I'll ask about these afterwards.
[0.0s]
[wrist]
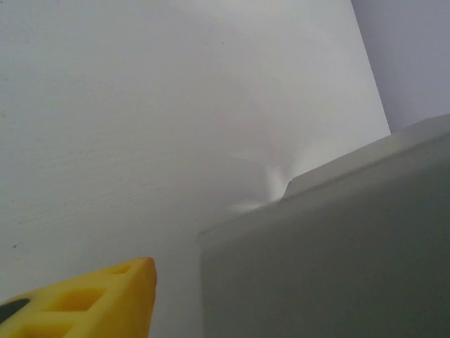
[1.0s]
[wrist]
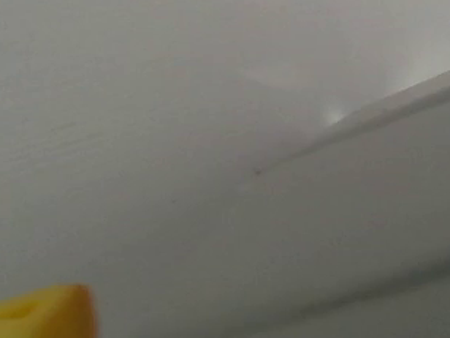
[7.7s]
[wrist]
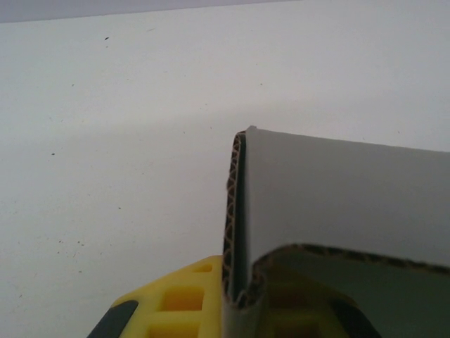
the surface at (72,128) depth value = 19.5 centimeters
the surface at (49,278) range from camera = 13.4 centimeters
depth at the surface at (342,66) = 25.7 centimeters
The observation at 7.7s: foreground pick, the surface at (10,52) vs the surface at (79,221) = the surface at (79,221)
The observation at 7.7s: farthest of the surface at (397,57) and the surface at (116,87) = the surface at (397,57)
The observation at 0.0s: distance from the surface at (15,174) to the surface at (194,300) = 13.5 centimeters
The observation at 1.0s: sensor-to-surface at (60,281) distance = 17.7 centimeters
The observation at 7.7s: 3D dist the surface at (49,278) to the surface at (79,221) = 3.1 centimeters
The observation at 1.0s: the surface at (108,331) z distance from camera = 18.4 centimeters
